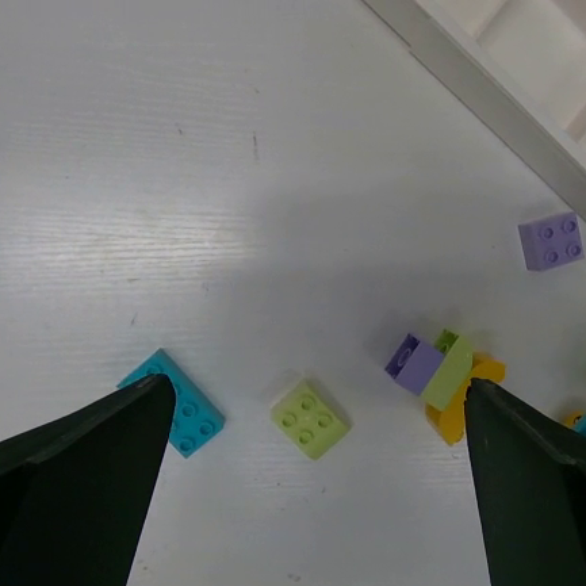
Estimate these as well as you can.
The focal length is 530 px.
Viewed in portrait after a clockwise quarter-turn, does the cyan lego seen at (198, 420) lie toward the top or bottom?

top

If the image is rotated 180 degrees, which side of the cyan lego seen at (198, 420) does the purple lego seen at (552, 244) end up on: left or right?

left

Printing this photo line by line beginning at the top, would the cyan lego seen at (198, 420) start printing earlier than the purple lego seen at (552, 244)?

no

